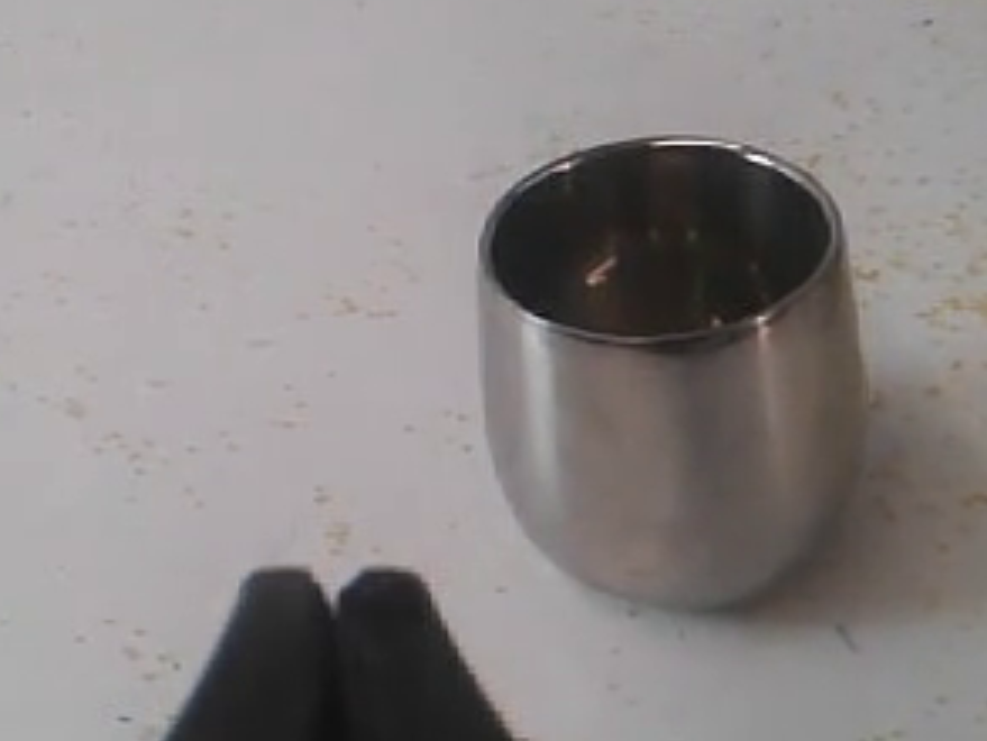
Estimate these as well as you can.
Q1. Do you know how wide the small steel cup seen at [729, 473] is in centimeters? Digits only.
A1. 6.8

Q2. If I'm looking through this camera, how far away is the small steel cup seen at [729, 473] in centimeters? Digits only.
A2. 29.4

